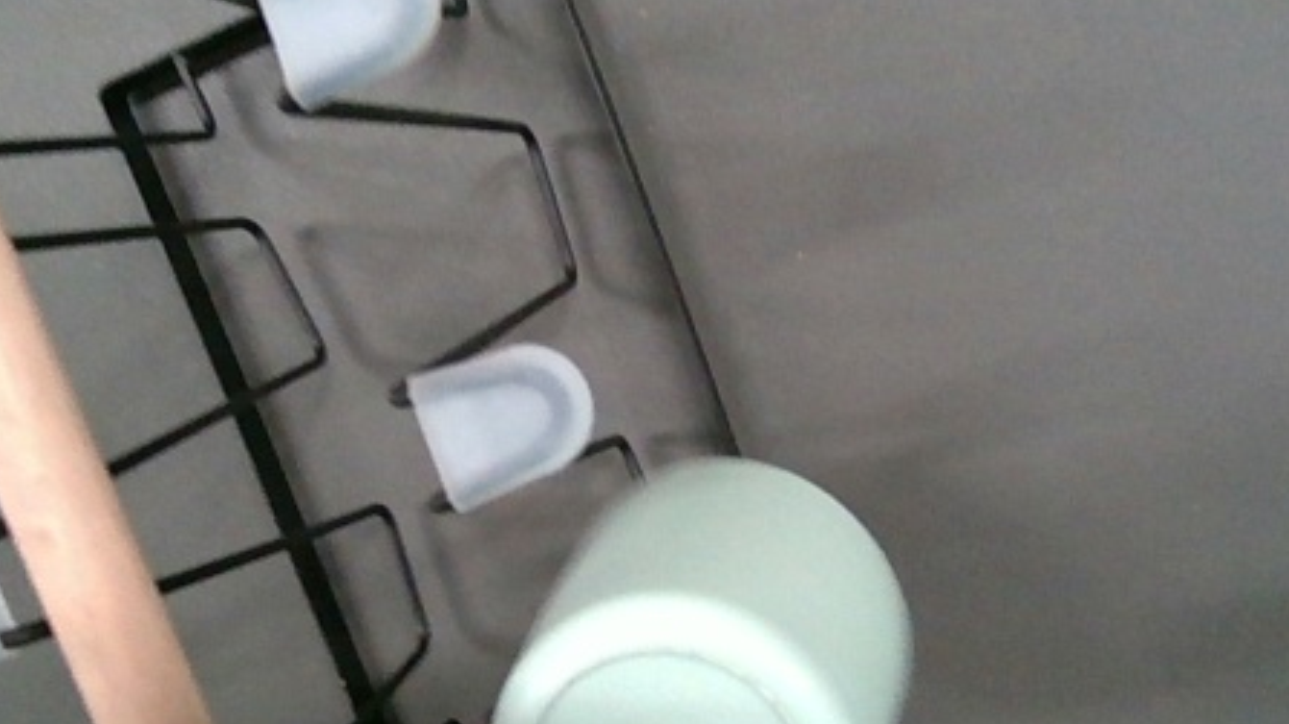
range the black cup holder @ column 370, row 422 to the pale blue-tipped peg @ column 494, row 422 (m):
0.18
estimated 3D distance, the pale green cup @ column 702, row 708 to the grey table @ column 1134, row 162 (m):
0.21
